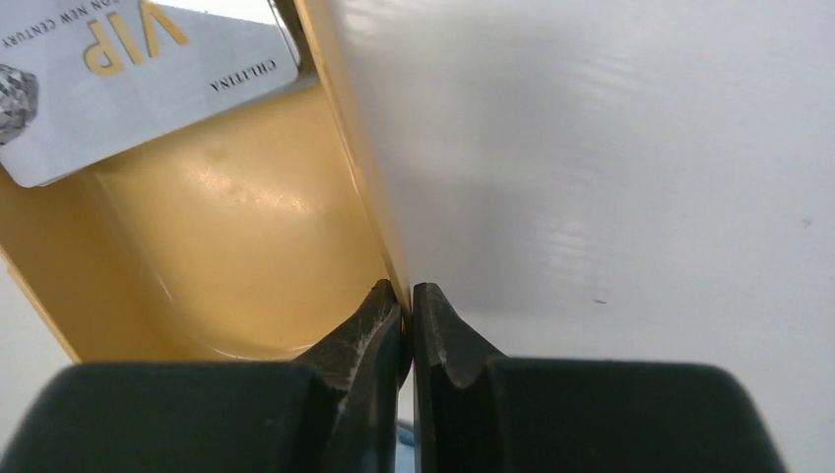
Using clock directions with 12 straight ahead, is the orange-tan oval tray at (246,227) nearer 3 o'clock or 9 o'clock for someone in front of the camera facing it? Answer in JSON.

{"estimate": "3 o'clock"}

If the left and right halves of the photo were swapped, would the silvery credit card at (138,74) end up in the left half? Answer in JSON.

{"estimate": "no"}

